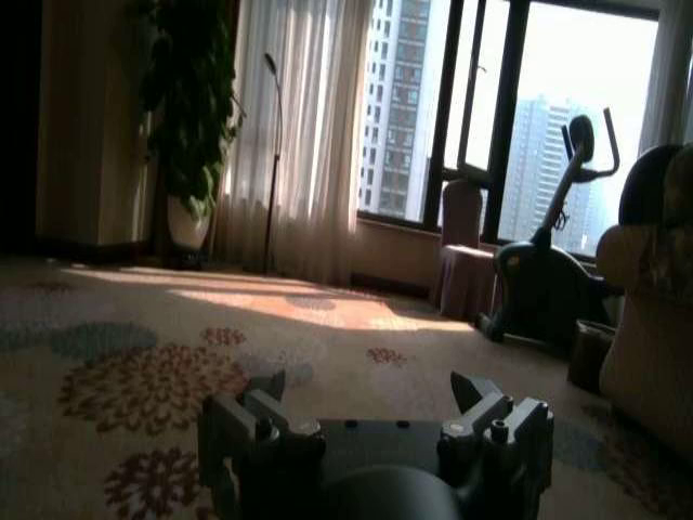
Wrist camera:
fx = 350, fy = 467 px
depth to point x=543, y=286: 8.1 ft
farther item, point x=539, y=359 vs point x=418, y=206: point x=418, y=206
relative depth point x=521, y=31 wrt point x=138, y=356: 6.5 ft
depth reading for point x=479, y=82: 10.5 ft
